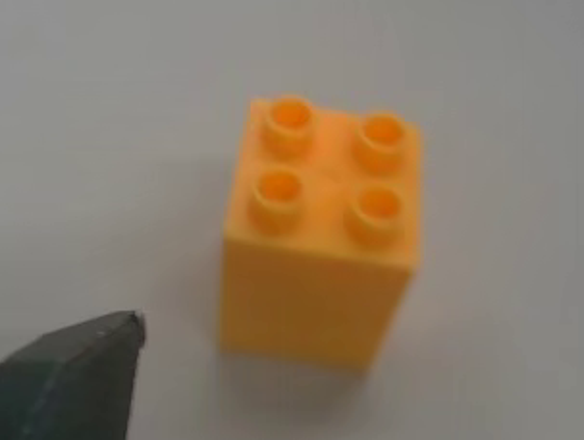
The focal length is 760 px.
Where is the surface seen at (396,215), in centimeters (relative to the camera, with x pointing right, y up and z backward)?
(1.7, 0.1, -12.5)

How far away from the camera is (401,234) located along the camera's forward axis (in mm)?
124

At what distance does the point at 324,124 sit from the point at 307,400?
51 millimetres

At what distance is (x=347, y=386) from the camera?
14.2 centimetres

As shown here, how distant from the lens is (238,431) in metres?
0.13

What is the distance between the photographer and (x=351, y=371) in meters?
0.14

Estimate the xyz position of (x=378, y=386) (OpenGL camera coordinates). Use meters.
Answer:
(0.016, -0.032, -0.142)

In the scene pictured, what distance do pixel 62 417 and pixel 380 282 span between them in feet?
0.22

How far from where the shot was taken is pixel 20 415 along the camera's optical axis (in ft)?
0.22

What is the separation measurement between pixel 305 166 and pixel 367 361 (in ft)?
0.13

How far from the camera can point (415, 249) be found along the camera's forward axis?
0.403ft

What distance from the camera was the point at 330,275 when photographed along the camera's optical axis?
4.93 inches

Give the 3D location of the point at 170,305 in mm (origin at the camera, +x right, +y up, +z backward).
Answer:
(-24, -17, -149)

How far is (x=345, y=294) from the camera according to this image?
0.421 feet

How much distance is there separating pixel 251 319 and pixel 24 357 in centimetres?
6.4

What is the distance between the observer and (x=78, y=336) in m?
0.09
